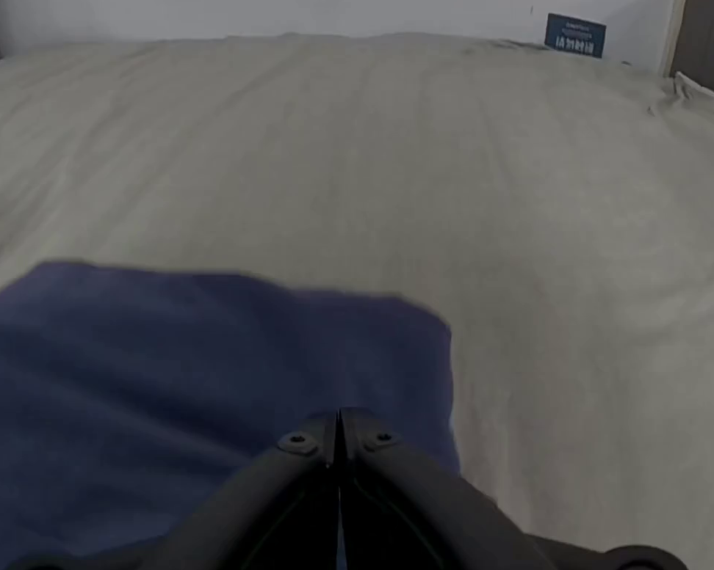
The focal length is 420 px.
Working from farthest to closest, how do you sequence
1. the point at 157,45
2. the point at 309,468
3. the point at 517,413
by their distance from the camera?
1. the point at 157,45
2. the point at 517,413
3. the point at 309,468

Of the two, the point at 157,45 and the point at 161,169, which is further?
the point at 157,45

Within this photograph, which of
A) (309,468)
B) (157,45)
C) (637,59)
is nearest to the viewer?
(309,468)

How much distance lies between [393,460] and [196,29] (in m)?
1.25

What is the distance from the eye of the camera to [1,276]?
211mm

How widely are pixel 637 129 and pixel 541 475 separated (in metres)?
0.51

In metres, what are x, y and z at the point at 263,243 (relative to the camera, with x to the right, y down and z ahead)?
(-0.059, -0.025, 0.256)

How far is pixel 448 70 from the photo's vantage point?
593 millimetres

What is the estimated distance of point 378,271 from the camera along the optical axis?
24.3 cm

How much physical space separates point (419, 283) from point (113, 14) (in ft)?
4.29

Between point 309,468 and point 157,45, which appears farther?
point 157,45

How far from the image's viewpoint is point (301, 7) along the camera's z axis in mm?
918

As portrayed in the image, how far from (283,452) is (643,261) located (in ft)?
0.93

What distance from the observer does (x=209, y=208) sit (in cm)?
28.0

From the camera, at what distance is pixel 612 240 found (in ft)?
0.90

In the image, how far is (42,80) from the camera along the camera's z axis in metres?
0.58

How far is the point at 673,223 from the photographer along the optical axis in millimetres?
293

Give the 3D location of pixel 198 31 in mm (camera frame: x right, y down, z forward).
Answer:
(-448, -704, 969)

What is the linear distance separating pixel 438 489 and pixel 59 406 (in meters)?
0.16

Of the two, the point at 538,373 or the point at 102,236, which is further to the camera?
the point at 102,236

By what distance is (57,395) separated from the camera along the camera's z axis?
0.474ft

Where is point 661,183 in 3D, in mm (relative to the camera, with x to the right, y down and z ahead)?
(309, -92, 342)

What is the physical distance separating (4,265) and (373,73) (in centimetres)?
52.3
